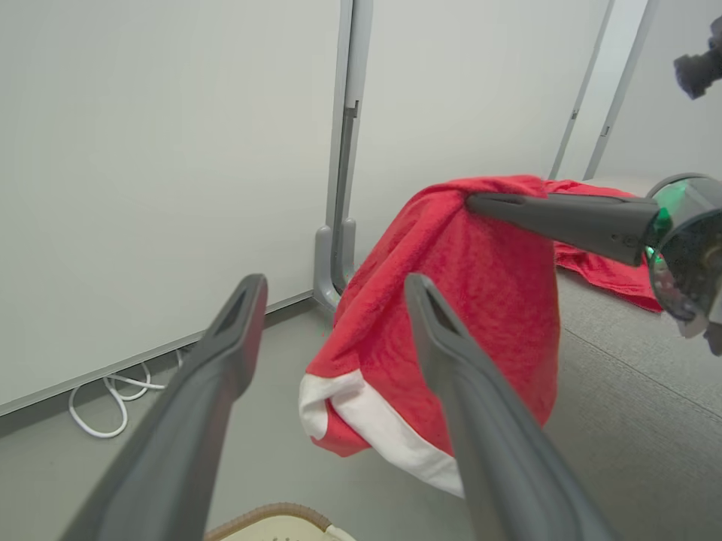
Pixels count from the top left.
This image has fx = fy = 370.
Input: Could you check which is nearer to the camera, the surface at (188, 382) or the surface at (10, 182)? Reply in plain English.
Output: The surface at (188, 382).
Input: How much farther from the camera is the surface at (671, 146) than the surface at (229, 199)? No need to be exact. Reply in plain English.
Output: Something like 21 inches.
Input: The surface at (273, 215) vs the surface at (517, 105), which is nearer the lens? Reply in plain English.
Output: That's the surface at (273, 215).
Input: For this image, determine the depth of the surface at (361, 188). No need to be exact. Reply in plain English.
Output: Maybe 33 inches.
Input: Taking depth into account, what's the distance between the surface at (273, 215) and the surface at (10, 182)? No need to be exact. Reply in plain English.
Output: The distance is about 15 inches.
